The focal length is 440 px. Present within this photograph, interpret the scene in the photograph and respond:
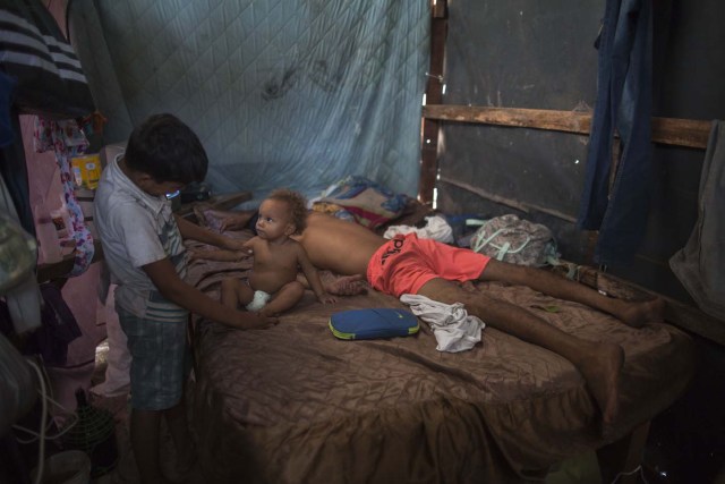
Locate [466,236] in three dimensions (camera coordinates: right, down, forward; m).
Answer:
(0.80, -0.04, 3.41)

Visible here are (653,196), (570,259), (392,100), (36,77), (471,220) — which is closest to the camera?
(36,77)

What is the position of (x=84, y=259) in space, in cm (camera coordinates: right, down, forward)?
(-134, 8, 214)

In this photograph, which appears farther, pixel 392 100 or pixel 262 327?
pixel 392 100

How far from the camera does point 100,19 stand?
330cm

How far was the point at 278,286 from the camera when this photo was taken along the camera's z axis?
2.46m

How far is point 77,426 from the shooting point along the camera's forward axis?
6.96ft

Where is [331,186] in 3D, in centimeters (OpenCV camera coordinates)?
(-30, -54, 428)

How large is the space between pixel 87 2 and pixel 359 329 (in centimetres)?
312

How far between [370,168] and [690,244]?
302 centimetres

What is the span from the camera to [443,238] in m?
3.40

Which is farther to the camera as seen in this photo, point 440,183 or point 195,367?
point 440,183

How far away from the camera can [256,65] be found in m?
3.89

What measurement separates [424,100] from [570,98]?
1757 mm

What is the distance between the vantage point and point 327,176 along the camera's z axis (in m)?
4.48

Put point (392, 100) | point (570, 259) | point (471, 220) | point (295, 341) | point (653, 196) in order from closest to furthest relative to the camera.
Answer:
point (295, 341), point (653, 196), point (570, 259), point (471, 220), point (392, 100)

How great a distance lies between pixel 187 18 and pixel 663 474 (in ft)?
14.4

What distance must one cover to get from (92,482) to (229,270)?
1.27m

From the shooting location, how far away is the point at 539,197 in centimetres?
314

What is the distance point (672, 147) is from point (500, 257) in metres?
1.09

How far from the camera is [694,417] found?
220 cm

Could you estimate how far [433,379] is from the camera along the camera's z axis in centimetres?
165

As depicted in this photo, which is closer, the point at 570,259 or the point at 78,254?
the point at 78,254
